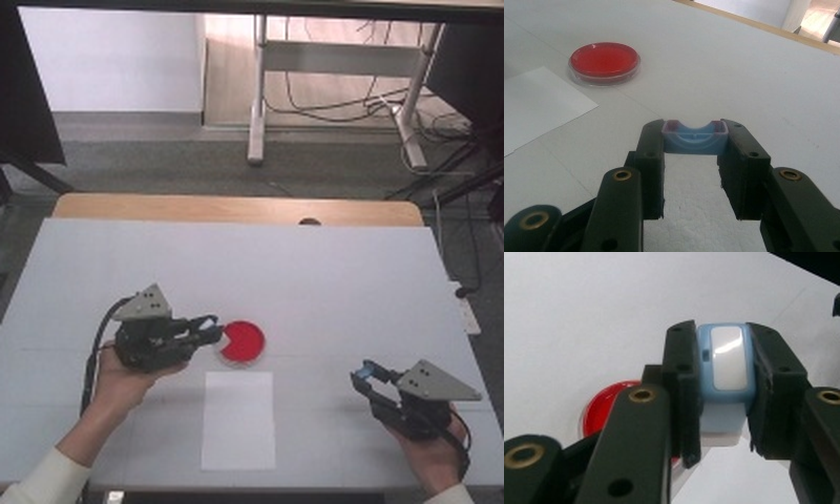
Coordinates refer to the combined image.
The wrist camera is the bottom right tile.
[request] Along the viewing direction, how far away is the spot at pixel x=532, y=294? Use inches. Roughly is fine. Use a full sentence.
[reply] Seen from the camera, the spot at pixel x=532, y=294 lies at a depth of 13 inches.
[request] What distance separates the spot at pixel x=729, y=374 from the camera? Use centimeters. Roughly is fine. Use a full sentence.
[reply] From the viewpoint of this photo, the spot at pixel x=729, y=374 is 9 centimeters away.
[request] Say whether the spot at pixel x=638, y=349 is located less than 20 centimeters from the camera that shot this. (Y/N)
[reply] N
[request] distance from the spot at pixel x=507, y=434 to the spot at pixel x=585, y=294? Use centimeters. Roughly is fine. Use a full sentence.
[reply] The 3D distance between the spot at pixel x=507, y=434 and the spot at pixel x=585, y=294 comes to 17 centimeters.
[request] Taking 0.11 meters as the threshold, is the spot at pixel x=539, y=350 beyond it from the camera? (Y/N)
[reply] Y
